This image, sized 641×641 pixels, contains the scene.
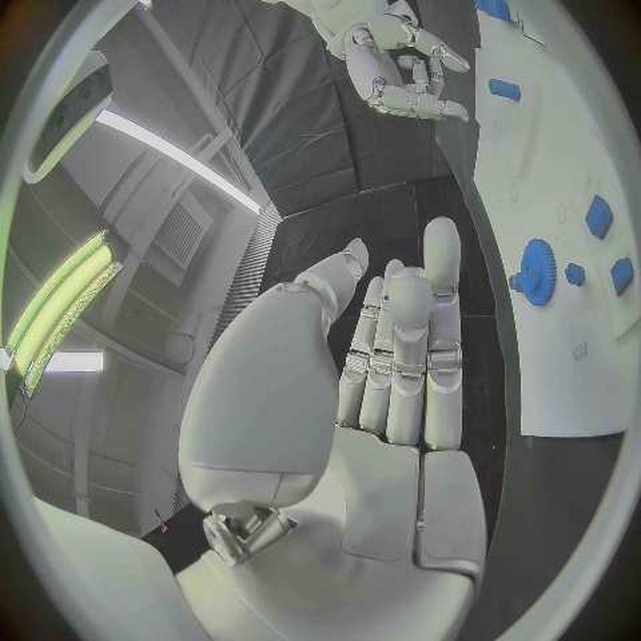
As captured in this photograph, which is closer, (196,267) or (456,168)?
(456,168)

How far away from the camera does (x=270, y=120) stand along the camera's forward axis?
822 millimetres

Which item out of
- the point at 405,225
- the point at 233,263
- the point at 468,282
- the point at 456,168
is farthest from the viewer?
the point at 233,263

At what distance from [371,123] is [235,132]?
88.5 centimetres

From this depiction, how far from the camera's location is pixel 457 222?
2.400 feet

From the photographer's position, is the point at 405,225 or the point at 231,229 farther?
the point at 231,229

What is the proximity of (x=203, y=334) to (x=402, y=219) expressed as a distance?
178.1 centimetres

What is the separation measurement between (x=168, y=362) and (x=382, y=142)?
2.070 meters

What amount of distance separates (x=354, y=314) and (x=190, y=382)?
4.988ft

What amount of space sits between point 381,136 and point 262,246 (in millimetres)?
1035

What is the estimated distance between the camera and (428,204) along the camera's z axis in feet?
2.708

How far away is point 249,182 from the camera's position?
87.44 inches

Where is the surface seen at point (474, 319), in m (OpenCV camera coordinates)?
(0.668, -0.003, 0.642)

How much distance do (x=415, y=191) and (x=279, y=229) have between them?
97.4 cm

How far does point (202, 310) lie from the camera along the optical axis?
1534 mm

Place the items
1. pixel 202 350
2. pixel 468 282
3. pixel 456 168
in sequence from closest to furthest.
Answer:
pixel 456 168 < pixel 468 282 < pixel 202 350

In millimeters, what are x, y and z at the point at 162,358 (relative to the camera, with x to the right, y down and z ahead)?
(-1410, 264, 1195)

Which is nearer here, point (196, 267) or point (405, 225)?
point (405, 225)

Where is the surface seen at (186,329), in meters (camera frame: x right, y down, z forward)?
(-1.286, 0.063, 1.406)

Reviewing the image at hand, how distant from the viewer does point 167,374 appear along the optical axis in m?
1.212

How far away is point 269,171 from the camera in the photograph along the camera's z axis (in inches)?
42.00

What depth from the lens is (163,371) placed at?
1.186 meters

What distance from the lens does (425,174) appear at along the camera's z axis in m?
0.862
